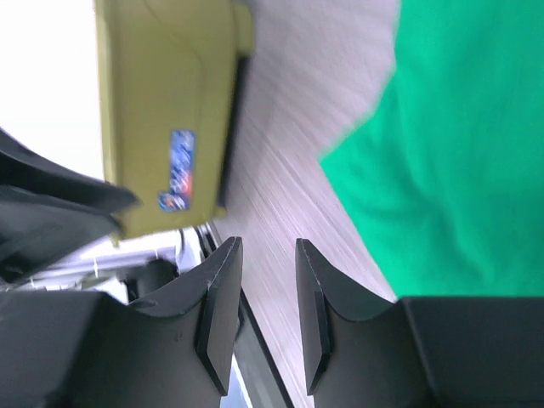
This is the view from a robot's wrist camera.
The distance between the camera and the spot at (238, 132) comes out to 45.4 centimetres.
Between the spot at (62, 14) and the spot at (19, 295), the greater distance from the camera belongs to the spot at (62, 14).
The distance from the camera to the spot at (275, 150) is 36.6 centimetres.
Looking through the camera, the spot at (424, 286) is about 18.0 centimetres away.
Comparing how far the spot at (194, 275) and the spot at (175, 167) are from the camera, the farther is the spot at (175, 167).
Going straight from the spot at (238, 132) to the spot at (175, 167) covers 9.7 centimetres.
